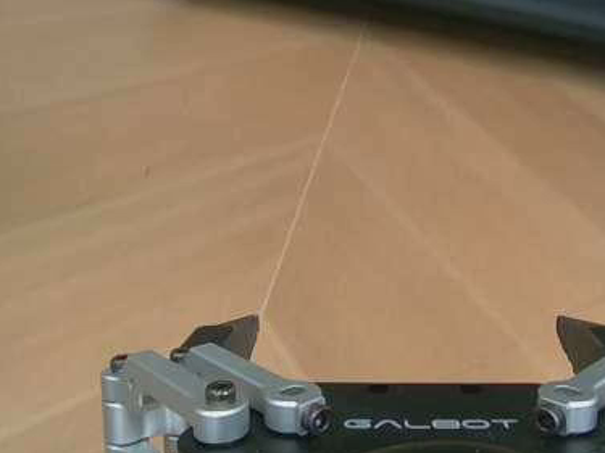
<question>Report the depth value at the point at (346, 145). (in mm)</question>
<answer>about 551 mm</answer>
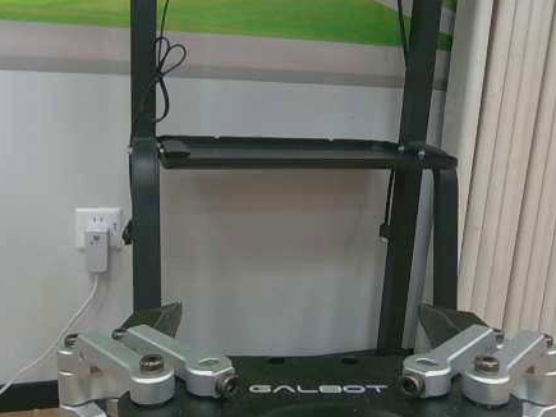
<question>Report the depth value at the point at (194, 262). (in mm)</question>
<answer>about 1060 mm</answer>
